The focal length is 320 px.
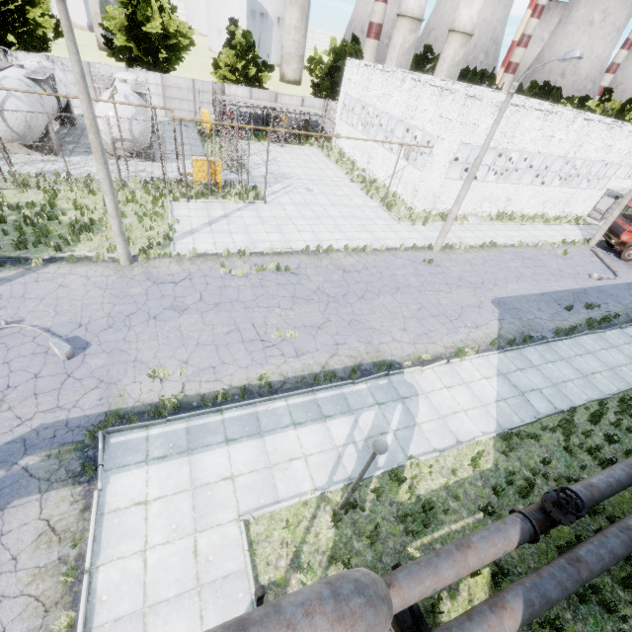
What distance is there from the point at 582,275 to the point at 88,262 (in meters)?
29.2

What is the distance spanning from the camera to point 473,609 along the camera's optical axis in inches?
243

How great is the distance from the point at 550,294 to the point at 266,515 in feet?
64.9

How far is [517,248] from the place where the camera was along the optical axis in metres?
23.2

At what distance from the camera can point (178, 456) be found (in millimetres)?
8398

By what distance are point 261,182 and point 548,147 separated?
22829mm

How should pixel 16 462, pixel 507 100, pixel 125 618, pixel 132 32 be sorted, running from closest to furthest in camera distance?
1. pixel 125 618
2. pixel 16 462
3. pixel 507 100
4. pixel 132 32

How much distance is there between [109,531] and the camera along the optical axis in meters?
6.98

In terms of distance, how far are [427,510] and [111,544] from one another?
7.46 m

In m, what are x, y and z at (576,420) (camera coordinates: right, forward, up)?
(9.70, 11.78, -3.88)

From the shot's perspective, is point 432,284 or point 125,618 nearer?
point 125,618

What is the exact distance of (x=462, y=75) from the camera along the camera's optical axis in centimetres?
4484

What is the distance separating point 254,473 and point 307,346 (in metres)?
5.04

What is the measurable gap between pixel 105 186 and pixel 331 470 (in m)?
12.6

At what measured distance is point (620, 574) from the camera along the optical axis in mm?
8141

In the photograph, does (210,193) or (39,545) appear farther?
(210,193)

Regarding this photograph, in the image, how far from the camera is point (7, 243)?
538 inches

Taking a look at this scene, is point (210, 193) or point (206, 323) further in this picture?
point (210, 193)

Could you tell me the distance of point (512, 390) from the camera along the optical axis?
40.5 feet

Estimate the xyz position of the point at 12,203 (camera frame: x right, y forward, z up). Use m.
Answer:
(-15.38, 16.00, 5.68)

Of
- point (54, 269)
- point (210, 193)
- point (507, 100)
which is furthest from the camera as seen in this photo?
point (210, 193)

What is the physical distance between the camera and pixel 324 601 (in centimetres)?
267

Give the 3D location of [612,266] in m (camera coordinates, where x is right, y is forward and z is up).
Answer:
(21.66, 23.06, 3.64)
